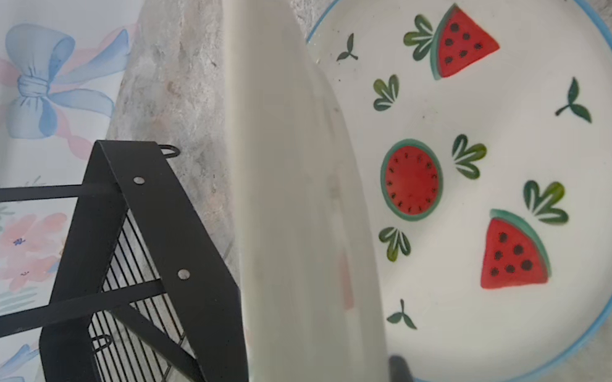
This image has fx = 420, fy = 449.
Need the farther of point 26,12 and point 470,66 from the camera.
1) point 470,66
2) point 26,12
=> 2
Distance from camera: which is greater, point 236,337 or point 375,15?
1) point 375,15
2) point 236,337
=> 2
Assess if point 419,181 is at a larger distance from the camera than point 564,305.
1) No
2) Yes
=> 2
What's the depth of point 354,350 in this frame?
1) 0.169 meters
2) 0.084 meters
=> 2
